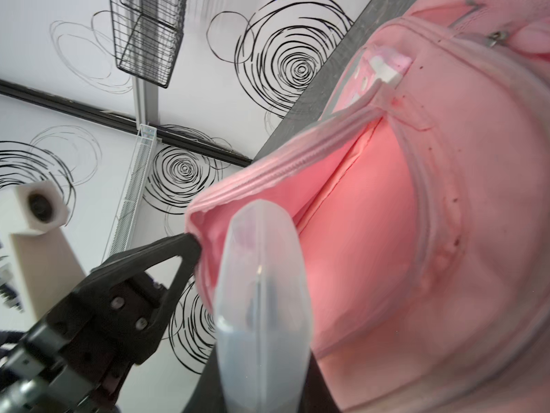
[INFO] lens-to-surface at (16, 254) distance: 131 mm
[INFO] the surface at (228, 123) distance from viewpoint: 808 mm
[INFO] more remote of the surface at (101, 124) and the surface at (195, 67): the surface at (101, 124)
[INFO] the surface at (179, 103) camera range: 741 mm
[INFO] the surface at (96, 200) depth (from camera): 698 mm
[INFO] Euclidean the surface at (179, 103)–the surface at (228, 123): 173 mm
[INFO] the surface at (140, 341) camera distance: 153 mm
